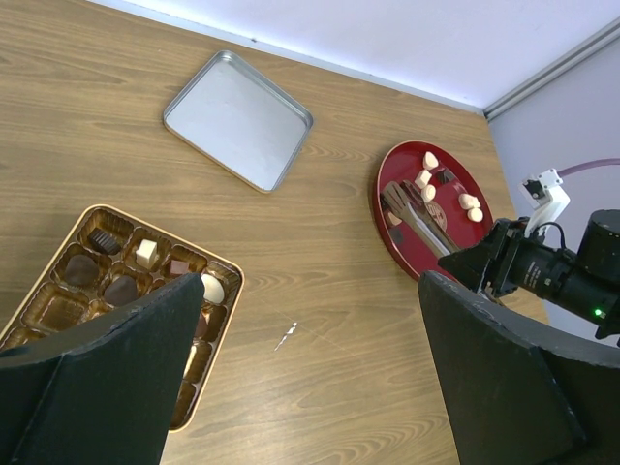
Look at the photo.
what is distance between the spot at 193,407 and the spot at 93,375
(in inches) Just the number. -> 13.4
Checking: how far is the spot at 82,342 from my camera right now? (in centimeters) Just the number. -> 7.9
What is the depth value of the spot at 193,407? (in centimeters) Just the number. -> 37.5
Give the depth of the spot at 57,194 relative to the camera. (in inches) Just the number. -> 16.6
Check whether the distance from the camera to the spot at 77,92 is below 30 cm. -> No.
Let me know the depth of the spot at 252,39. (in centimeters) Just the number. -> 65.7
